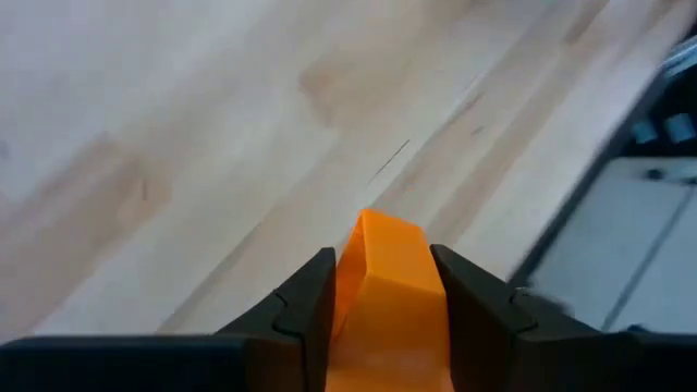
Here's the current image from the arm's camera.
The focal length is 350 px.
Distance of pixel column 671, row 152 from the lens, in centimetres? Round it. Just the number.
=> 52
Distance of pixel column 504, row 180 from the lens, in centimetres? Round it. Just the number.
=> 28
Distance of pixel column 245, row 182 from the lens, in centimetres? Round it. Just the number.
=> 20
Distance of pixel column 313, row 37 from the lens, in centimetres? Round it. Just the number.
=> 21
